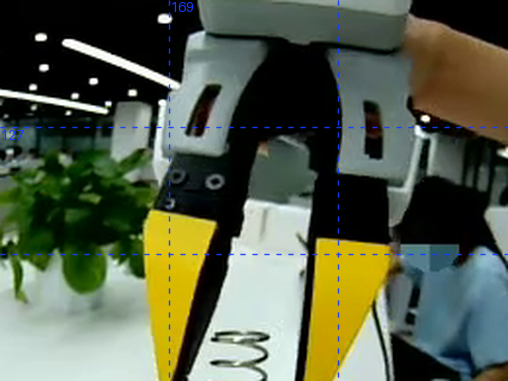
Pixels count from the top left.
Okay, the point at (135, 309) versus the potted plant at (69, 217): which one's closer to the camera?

The closer one is the potted plant at (69, 217).

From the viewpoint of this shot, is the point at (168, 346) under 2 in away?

no

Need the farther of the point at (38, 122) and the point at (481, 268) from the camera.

The point at (38, 122).

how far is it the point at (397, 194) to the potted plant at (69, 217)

My estimate is 22.1 in.

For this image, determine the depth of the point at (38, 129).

Depth: 226.6 in.

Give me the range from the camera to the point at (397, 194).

4.7 in or so.

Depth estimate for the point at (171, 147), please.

Close to 5.2 in.

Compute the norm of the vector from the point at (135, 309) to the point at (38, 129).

I get 236.5 in.

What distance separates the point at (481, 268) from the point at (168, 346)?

approx 45.8 in

